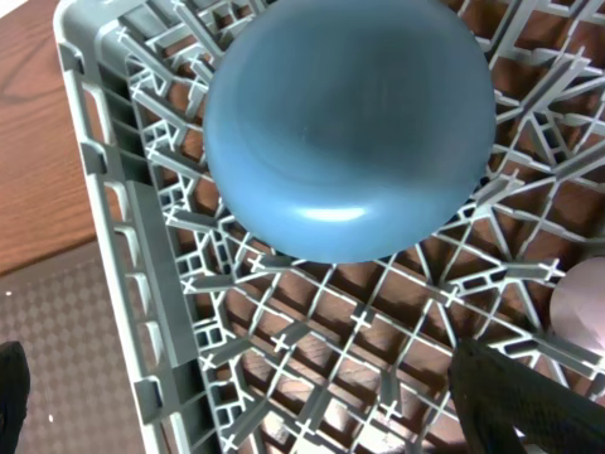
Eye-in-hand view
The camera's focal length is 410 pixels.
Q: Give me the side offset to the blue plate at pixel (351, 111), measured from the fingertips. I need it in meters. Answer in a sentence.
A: The TCP must translate sideways to align with the blue plate at pixel (351, 111), by 0.063 meters right.
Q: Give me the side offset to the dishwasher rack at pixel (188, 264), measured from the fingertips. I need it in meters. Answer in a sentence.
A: The TCP must translate sideways to align with the dishwasher rack at pixel (188, 264), by 0.051 meters left.
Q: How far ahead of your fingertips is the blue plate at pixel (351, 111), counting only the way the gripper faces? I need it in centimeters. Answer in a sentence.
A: The remaining forward travel before the fingers are even with the blue plate at pixel (351, 111) is 17.6 centimeters.
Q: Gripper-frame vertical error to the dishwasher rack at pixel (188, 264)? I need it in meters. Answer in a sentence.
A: The TCP, moving up or down in the tool frame to center on the dishwasher rack at pixel (188, 264), needs to go 0.117 meters down.
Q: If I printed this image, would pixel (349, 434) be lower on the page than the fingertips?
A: Yes.
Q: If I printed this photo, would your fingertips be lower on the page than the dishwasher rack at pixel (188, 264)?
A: Yes.
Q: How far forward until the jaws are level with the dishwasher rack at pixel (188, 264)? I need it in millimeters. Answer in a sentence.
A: Depth-wise, along the approach, the dishwasher rack at pixel (188, 264) lies in front of the fingers by 254 millimeters.
